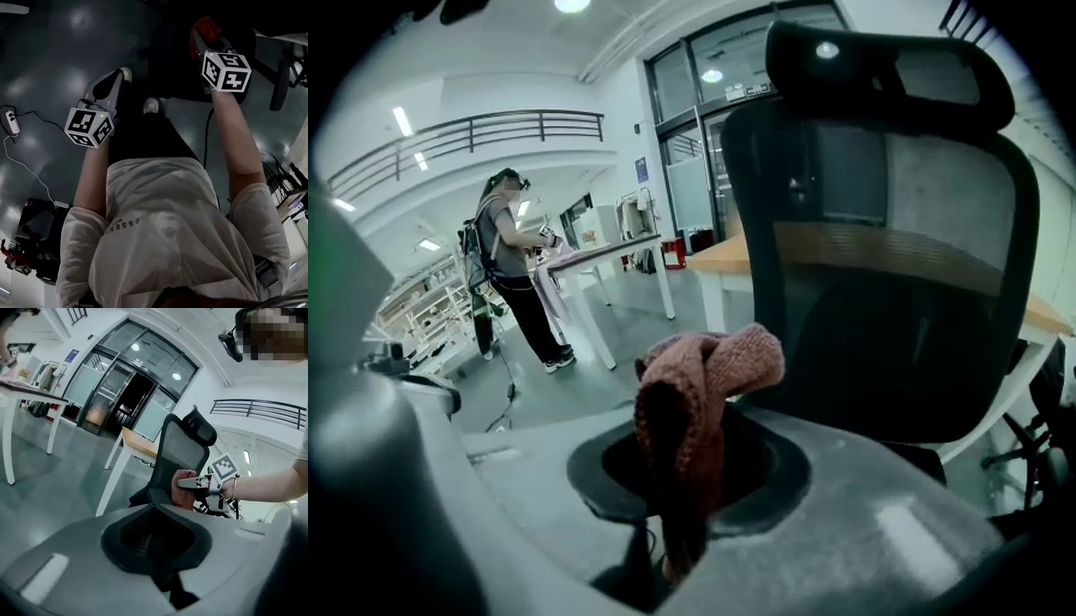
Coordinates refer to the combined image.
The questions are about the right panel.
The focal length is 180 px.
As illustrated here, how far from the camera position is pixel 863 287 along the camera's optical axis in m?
0.160

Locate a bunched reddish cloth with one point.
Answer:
[710, 368]

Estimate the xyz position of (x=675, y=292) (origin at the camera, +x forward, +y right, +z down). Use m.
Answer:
(2.118, -0.224, -0.217)

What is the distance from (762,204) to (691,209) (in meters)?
3.152

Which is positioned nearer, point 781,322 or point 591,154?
point 781,322

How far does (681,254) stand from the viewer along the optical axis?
2.966 m

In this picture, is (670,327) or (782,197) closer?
(782,197)

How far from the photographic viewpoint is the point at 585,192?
3656mm

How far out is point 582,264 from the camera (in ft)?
2.794

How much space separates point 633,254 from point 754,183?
350.2 cm

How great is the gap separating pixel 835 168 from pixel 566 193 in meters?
5.703

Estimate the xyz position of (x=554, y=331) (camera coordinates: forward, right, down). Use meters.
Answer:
(1.734, -1.572, 0.224)

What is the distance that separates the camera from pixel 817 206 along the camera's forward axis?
0.163m

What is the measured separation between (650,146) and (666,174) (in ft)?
1.834

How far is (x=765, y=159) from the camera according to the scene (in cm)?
17.2

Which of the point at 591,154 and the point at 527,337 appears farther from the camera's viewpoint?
the point at 591,154

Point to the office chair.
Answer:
(884, 278)

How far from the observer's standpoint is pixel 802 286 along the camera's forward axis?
0.632 feet

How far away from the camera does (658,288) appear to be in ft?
7.689
